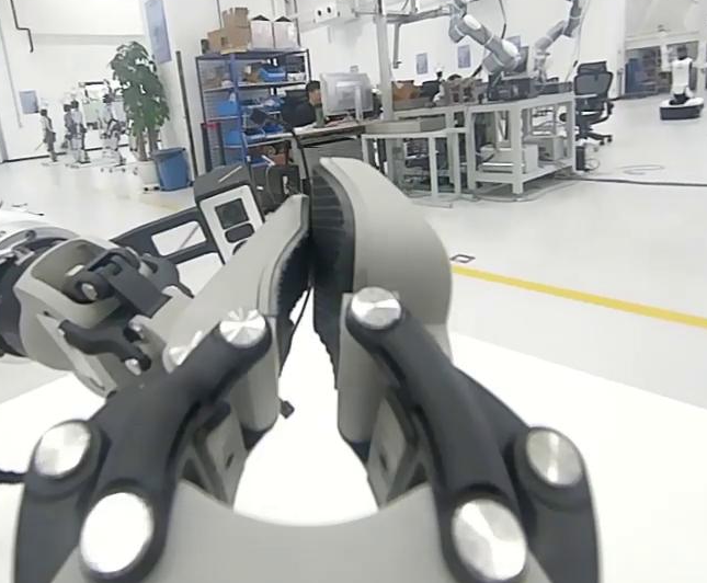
distance from camera to the spot at (468, 133) = 12.8 feet
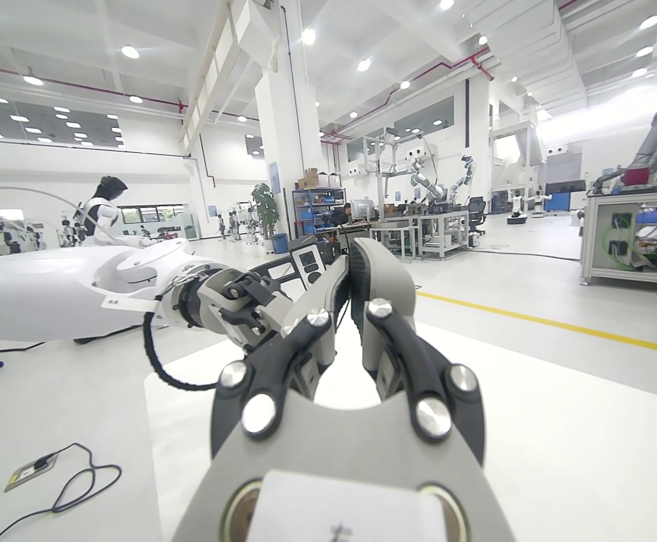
distance from camera to the spot at (500, 276) = 9.4 feet
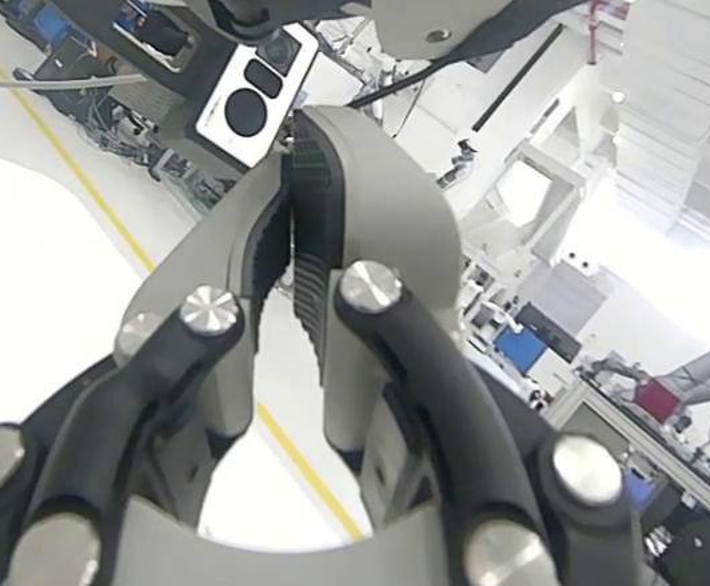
distance from camera to the spot at (220, 383) = 0.3 feet
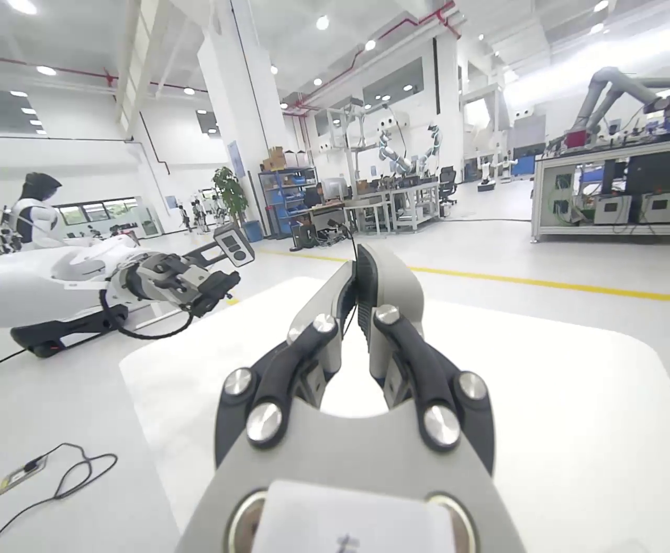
distance from camera to the spot at (400, 173) = 13.5 feet
